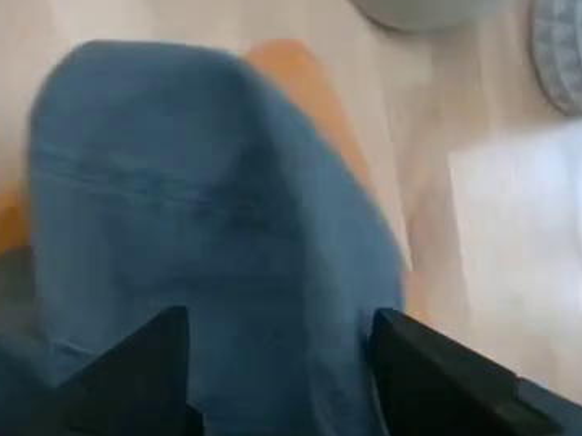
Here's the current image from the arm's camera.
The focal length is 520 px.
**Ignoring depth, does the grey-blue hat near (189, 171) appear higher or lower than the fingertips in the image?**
Higher.

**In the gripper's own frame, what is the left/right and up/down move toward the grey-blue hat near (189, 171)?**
2.2 cm to the left, then 2.7 cm up.

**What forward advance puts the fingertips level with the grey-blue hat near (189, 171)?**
3.3 cm.

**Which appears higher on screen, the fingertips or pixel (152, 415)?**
The fingertips.

